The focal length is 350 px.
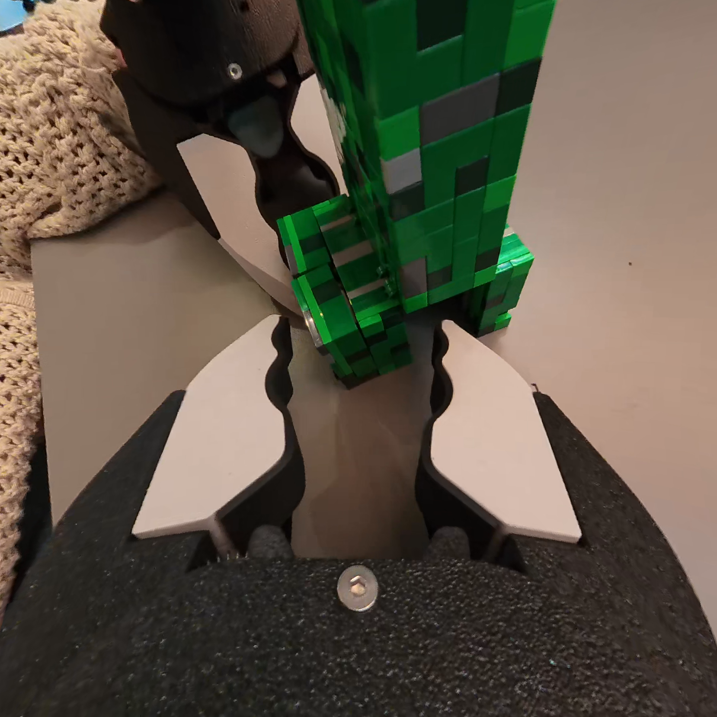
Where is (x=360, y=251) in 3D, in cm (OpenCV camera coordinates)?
(0.1, -4.2, 13.3)

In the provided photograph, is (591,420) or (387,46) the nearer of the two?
(387,46)

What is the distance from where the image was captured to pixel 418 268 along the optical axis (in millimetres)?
100

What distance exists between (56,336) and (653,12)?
0.442m

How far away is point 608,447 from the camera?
0.134m

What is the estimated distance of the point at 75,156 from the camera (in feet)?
0.696

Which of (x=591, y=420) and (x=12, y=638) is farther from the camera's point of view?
(x=591, y=420)

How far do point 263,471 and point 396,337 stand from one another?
0.079 metres

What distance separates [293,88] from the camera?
0.505 feet

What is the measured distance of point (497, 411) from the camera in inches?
3.34

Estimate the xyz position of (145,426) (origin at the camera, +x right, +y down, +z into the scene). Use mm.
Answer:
(-49, 15, 81)

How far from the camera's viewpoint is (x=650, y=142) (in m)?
0.185

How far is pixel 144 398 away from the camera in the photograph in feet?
0.602

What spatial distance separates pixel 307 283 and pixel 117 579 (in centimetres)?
9.9

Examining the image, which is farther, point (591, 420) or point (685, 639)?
point (591, 420)

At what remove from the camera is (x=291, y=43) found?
0.453 feet

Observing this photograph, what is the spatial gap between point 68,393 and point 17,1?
23.31 inches

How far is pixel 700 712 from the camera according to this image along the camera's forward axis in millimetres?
43

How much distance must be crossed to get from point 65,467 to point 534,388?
22.5cm

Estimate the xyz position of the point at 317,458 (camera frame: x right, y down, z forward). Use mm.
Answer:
(-18, 43, 154)

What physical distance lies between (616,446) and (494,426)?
0.286 ft
